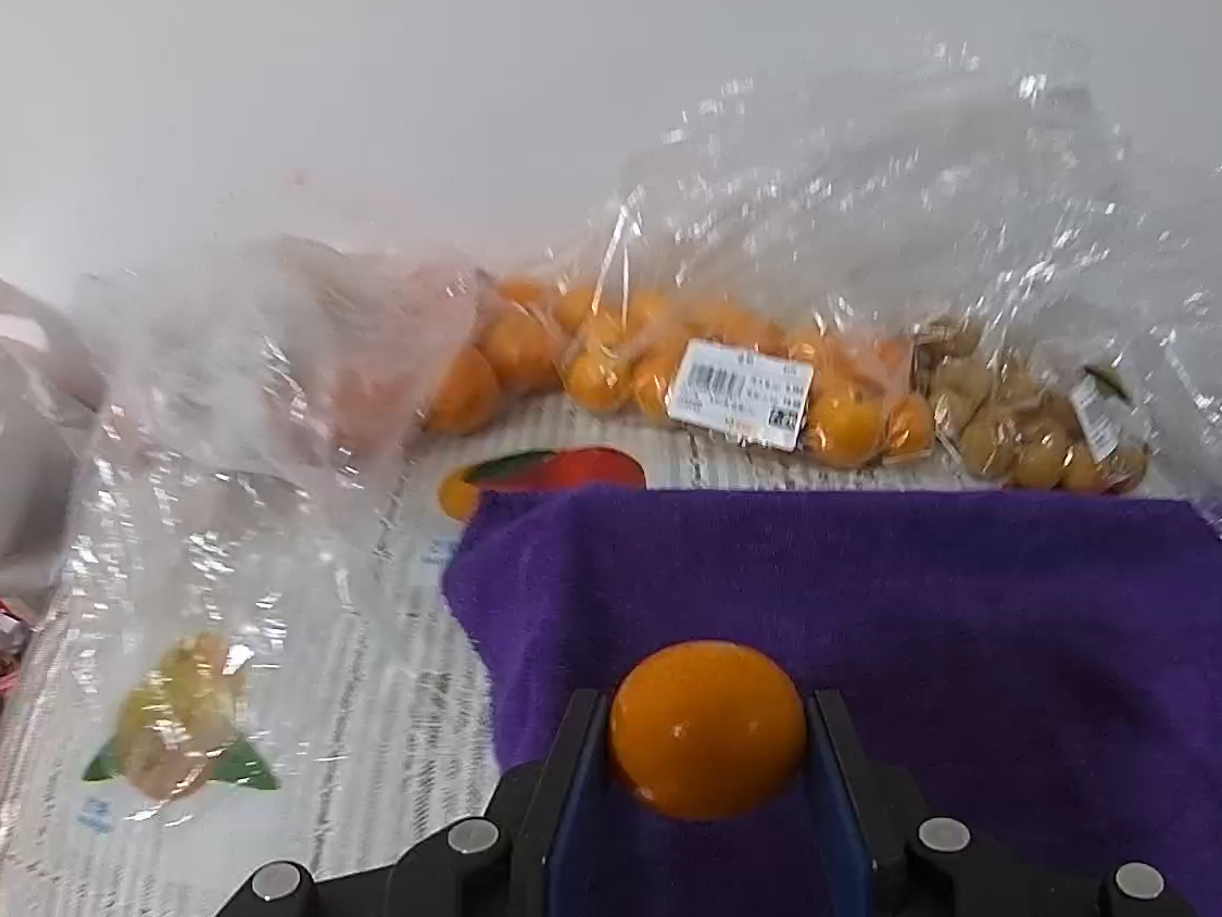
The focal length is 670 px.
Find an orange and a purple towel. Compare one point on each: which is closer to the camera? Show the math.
Orange: at (706, 735), depth ~ 10.3 cm
Purple towel: at (1081, 680), depth ~ 21.4 cm
Comparison: 10.3 < 21.4
Closer: orange
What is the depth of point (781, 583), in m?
0.221
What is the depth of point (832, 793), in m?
0.090
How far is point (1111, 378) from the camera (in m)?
0.260
